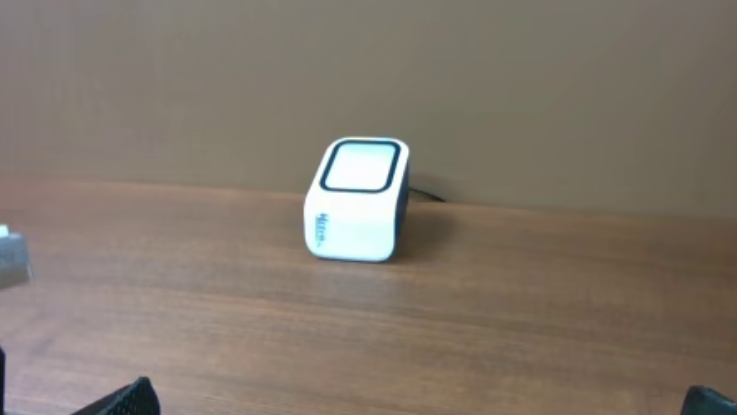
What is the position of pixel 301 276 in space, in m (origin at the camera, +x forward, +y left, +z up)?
(0.506, 0.061, -0.064)

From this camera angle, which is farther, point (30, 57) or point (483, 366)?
point (30, 57)

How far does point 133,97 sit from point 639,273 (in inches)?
24.55

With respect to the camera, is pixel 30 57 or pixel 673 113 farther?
pixel 30 57

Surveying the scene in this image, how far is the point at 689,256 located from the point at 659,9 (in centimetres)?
23.8

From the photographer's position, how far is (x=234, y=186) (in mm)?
720

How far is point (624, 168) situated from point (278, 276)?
381mm

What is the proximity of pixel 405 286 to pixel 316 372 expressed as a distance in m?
0.126

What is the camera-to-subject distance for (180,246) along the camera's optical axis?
577 mm

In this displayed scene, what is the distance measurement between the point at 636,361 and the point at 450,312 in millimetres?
144

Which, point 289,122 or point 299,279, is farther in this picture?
point 289,122

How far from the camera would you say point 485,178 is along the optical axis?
0.614 m

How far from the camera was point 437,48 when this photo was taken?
569mm

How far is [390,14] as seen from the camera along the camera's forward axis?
569mm

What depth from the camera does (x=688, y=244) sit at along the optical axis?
1.661 ft

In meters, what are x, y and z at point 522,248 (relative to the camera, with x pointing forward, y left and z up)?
(0.526, -0.154, -0.041)

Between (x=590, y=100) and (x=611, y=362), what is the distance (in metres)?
0.291

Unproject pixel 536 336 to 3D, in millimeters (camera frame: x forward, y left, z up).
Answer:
(400, -129, -98)

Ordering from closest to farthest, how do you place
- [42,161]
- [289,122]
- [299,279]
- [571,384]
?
[571,384], [299,279], [289,122], [42,161]

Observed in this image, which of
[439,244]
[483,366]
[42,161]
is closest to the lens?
[483,366]

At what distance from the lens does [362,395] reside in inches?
14.15

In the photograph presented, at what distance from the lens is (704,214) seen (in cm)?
55.6

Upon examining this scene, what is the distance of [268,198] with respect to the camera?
0.679 meters
